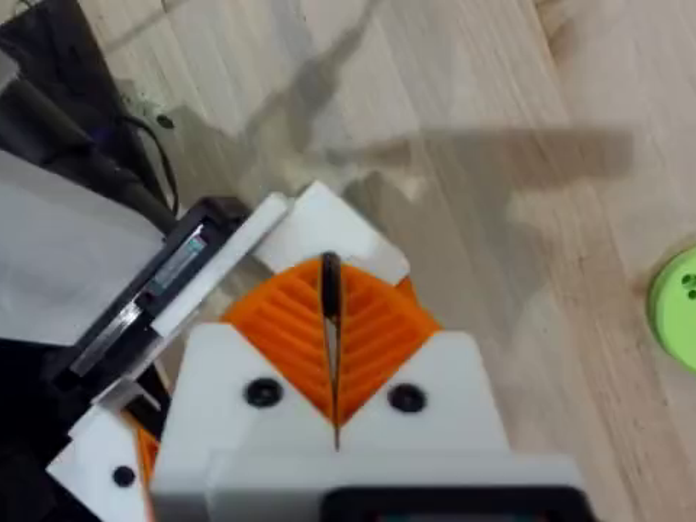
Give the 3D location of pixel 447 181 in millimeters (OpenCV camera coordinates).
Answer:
(67, -54, 365)

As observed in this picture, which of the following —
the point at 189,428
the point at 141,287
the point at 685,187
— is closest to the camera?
the point at 189,428

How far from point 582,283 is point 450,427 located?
10.92 inches

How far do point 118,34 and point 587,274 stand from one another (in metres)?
0.374

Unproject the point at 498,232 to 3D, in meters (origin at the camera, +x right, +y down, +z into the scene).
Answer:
(0.102, -0.019, 0.367)

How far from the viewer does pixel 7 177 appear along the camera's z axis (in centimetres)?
15.0

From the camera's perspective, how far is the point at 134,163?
38.6 centimetres

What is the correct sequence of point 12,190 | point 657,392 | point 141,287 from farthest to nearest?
point 657,392 → point 141,287 → point 12,190

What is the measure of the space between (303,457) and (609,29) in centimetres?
33.5

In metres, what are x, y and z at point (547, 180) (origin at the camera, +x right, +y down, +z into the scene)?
(0.131, -0.053, 0.355)

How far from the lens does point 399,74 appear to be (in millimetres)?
355

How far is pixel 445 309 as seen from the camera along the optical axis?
38.4 centimetres

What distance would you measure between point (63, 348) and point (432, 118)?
0.263m

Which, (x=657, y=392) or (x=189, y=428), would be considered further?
(x=657, y=392)

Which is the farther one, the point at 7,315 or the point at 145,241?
the point at 145,241

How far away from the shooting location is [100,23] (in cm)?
38.1

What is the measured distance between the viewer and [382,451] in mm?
114

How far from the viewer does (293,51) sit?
0.363 metres

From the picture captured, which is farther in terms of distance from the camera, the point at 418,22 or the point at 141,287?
the point at 418,22

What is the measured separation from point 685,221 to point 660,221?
0.014 meters

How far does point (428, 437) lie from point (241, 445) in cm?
4.2

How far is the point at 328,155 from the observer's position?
1.226 ft

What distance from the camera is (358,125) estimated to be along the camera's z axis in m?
0.366
